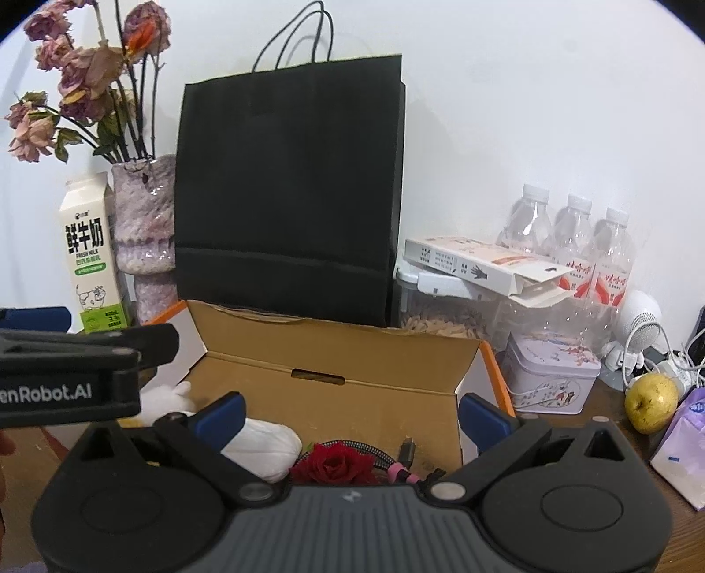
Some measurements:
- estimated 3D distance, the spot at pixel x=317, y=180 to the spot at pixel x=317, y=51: 220 mm.
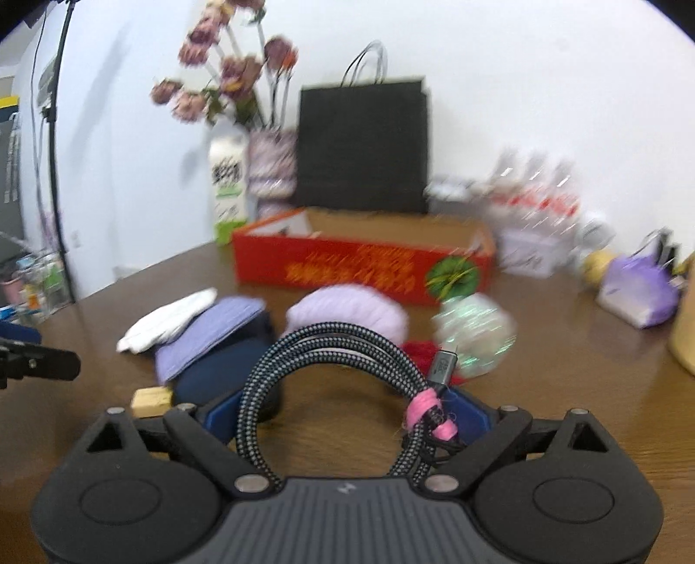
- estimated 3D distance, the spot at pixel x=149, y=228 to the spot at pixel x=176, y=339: 937 mm.
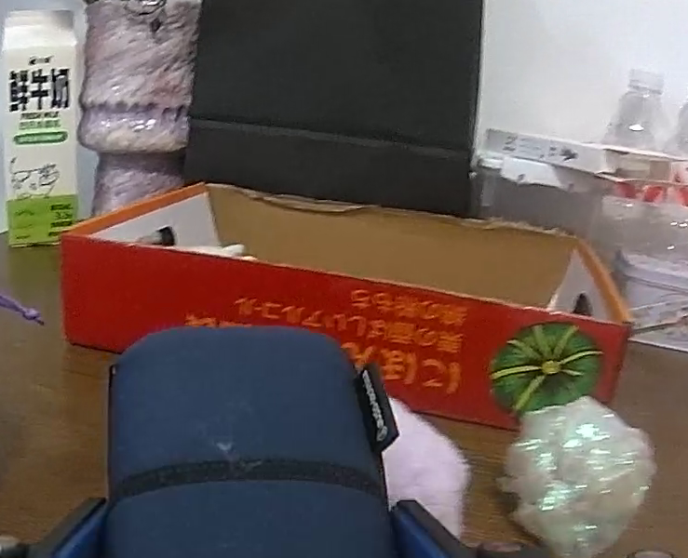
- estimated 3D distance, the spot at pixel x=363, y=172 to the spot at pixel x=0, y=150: 506 mm.
